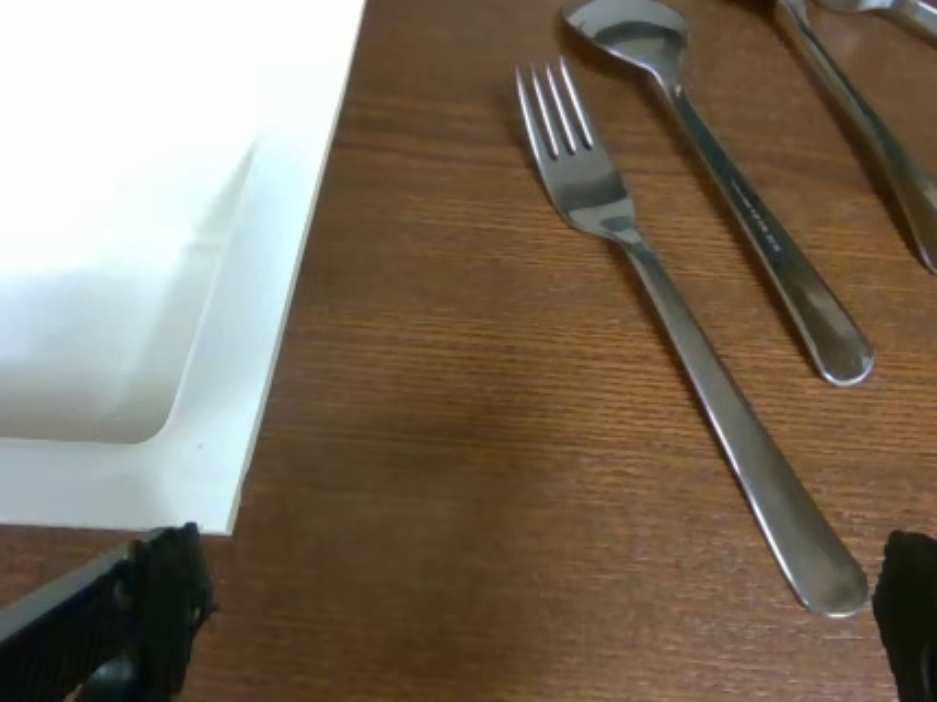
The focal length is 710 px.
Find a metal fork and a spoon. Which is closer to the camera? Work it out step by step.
Metal fork: at (579, 176), depth ≈ 25.0 cm
Spoon: at (638, 31), depth ≈ 28.9 cm
Depths: 25.0 < 28.9
Closer: metal fork
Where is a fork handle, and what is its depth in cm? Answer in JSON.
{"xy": [817, 563], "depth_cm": 18.7}
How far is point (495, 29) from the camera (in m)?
0.288
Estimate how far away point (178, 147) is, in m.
0.247
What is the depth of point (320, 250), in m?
0.230
